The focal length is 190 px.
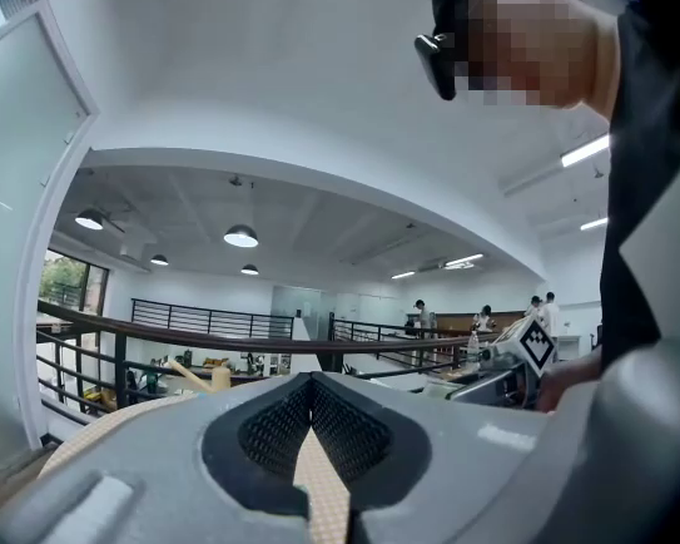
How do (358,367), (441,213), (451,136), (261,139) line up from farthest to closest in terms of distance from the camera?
(358,367), (451,136), (441,213), (261,139)

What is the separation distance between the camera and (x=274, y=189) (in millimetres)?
3528

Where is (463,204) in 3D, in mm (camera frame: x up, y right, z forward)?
(823, 1540, 2122)

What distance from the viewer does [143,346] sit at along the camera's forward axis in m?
4.240

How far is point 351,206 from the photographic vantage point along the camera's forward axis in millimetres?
4028

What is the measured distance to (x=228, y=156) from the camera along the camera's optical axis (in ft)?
3.440

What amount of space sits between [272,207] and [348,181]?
3257 millimetres

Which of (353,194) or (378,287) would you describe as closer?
(353,194)

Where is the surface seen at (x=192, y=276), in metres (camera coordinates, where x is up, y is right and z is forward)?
(-0.112, -5.023, 5.306)

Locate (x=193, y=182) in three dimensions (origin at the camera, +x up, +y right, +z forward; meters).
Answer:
(1.839, -2.830, 2.893)

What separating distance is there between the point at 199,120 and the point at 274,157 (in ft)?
2.362

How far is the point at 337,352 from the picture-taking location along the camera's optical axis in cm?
114.5

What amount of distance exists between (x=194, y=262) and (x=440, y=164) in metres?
6.675

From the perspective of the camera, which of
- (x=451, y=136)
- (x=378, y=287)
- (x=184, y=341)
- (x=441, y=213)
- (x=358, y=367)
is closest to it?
(x=184, y=341)

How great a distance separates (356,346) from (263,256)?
18.265 ft

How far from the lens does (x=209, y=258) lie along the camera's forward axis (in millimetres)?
5264

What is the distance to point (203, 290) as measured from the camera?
17.773 ft

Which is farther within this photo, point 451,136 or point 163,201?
point 163,201

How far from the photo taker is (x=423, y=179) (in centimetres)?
184.7

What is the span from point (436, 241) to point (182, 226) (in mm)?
7220

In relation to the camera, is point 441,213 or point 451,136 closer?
point 441,213

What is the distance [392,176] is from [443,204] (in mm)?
693

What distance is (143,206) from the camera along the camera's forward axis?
3.063m
